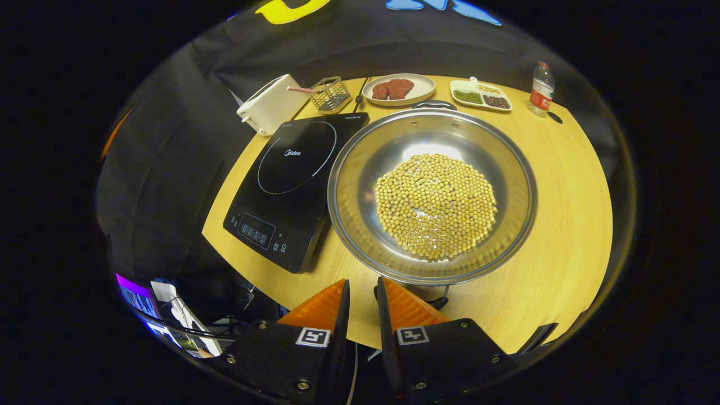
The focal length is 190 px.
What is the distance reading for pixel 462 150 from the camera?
24.9cm

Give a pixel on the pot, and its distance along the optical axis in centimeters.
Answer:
[432, 194], 25.2 centimeters

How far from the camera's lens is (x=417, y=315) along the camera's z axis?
83 mm

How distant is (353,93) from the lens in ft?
1.572

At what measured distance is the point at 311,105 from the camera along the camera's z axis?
0.518 meters

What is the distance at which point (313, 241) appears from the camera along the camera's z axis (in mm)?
261

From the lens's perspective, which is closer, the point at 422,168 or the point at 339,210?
the point at 339,210

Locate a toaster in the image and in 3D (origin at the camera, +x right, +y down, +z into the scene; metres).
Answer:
(270, 105), at (-0.271, -0.344, 0.406)

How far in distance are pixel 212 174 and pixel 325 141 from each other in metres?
0.950

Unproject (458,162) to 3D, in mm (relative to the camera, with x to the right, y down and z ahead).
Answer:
(158, -81, 254)

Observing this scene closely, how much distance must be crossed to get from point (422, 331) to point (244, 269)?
0.413 meters

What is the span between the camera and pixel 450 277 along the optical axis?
0.521ft

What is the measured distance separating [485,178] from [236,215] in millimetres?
493

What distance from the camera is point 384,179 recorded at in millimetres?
289

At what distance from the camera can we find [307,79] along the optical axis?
51.9 cm

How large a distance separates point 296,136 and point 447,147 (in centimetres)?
32.4

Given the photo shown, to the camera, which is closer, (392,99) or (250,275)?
(250,275)

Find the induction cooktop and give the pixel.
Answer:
(292, 180)

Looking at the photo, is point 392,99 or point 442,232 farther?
point 392,99

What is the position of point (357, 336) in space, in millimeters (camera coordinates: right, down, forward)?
(-6, 230, 213)

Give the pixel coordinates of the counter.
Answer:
(568, 214)
